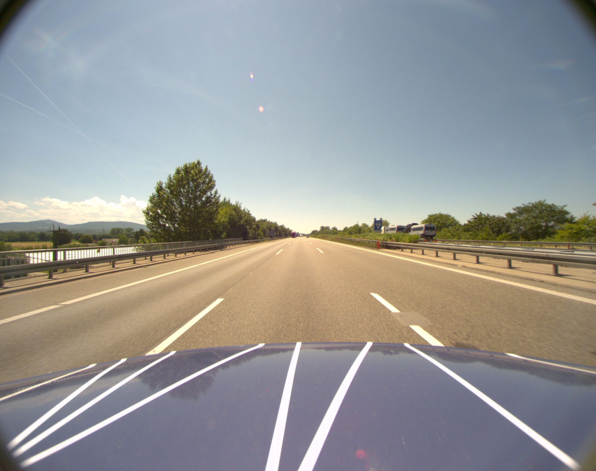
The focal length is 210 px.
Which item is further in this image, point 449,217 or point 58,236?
point 449,217

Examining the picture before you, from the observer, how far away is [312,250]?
66.8ft

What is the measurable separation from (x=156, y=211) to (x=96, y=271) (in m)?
14.2

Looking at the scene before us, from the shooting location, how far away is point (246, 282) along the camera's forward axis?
7524mm

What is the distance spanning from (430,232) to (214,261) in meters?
32.9

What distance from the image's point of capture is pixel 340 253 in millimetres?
16867

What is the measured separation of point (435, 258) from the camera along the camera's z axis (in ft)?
37.9

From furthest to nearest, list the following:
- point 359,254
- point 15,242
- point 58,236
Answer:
1. point 15,242
2. point 58,236
3. point 359,254

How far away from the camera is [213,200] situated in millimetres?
28623

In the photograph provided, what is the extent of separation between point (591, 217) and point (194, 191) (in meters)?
45.8

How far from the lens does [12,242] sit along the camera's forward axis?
44010 millimetres

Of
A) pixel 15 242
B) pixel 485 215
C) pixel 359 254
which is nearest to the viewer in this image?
pixel 359 254

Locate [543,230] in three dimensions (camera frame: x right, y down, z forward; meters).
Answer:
(35.18, -1.03, 30.14)

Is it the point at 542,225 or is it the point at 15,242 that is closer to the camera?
the point at 542,225

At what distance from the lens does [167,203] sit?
22.9 metres

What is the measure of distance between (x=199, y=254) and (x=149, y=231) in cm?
823

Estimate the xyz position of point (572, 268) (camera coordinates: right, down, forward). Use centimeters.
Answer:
(715, 79, 548)

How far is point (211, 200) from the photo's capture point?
25.9 metres

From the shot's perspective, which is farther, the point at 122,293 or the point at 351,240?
the point at 351,240

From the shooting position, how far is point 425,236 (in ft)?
113

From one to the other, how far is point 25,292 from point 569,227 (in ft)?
147

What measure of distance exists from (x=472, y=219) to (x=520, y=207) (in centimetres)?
686

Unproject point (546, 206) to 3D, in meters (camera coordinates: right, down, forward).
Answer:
(35.80, -4.51, 30.30)
